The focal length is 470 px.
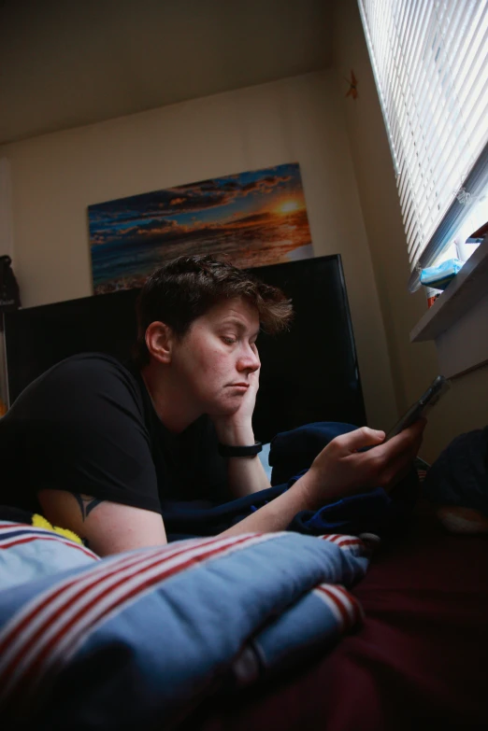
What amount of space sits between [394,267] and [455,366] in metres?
0.79

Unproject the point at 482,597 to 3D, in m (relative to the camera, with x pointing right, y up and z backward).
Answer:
(0.20, -0.19, -0.39)

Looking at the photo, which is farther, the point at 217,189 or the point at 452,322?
the point at 217,189

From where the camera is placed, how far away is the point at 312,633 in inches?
12.3

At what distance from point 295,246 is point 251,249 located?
211mm

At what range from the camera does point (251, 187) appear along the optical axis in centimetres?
231

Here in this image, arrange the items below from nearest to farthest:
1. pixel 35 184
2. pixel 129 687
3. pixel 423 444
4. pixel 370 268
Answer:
pixel 129 687 → pixel 423 444 → pixel 370 268 → pixel 35 184

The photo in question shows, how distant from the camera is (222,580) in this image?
0.97 ft

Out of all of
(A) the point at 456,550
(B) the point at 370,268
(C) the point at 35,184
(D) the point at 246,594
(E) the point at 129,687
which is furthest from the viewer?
(C) the point at 35,184

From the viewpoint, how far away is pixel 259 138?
237 cm

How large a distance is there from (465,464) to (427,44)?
871 mm

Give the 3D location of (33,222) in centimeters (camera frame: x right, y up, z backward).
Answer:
(-114, 77, -254)

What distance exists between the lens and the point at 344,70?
2141 mm

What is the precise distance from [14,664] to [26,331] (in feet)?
6.68

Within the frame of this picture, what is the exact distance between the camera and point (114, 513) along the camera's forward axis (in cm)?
63

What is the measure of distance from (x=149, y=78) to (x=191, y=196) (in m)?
0.58

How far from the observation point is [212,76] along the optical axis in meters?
2.31

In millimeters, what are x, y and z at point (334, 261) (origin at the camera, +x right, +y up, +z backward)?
(374, 431, -1944)

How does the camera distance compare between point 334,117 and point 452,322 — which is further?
point 334,117

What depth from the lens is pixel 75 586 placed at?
11.0 inches

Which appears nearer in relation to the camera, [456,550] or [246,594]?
[246,594]

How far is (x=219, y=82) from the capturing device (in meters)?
2.36

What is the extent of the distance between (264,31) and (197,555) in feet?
7.80
